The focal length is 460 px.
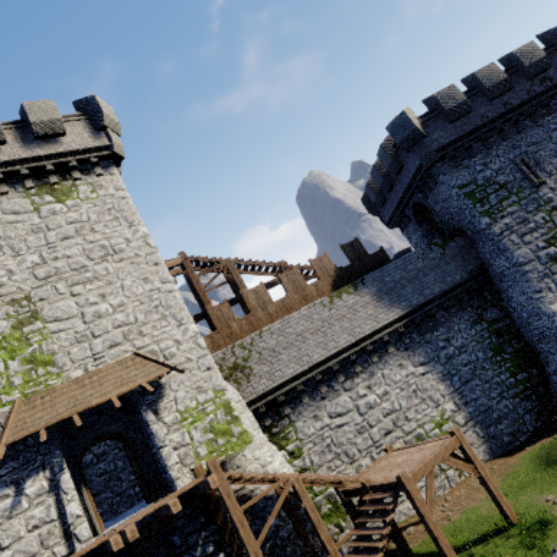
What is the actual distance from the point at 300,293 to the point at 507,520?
474 inches

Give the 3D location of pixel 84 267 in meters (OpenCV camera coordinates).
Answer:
(-7.82, -0.46, 17.99)

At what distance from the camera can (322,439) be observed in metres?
21.2

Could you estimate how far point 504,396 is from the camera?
23691mm

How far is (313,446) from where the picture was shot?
21002 mm

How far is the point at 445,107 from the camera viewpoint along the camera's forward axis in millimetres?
24792

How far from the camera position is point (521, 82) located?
2557 centimetres

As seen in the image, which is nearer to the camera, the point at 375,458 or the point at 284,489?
the point at 284,489

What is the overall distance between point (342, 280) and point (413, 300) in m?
3.63

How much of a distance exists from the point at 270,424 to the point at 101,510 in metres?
8.95

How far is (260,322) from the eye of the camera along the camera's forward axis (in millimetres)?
22600

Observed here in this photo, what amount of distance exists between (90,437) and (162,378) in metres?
3.14

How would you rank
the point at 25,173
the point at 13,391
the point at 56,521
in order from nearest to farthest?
the point at 56,521
the point at 13,391
the point at 25,173

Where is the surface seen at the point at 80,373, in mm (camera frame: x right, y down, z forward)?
(-7128, 3348, 16231)

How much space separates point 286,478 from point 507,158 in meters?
19.9

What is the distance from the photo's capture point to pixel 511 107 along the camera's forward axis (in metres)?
25.2

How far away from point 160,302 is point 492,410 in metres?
16.5

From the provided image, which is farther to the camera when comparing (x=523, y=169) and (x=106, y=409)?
(x=523, y=169)

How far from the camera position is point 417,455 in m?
17.3

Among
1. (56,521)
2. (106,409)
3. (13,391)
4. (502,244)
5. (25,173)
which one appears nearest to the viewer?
(56,521)

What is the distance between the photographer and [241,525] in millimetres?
14525

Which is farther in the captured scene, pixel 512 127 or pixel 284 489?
pixel 512 127

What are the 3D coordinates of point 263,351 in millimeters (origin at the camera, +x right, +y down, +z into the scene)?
(-777, 3305, 21511)
